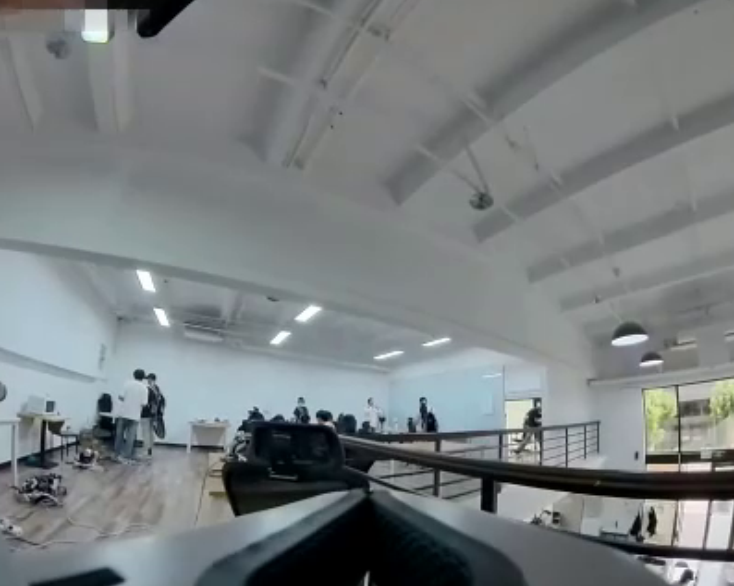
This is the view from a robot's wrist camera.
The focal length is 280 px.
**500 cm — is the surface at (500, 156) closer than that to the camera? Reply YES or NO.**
YES

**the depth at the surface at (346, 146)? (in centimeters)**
264.3 cm

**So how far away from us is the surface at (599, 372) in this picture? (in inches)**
205.9 in

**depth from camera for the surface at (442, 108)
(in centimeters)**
225.9 cm

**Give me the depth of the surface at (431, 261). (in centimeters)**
331.0 cm

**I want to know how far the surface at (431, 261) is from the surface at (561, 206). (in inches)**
71.3 in

